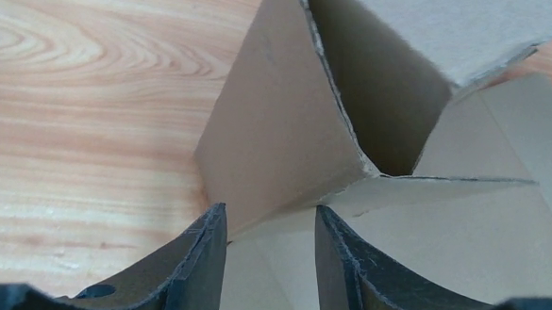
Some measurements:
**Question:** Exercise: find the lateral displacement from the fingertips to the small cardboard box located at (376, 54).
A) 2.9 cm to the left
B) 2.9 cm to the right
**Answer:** B

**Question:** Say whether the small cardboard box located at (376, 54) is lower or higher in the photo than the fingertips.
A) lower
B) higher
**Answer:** B

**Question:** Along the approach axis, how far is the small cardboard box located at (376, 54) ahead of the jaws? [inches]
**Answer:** 0.4 in.

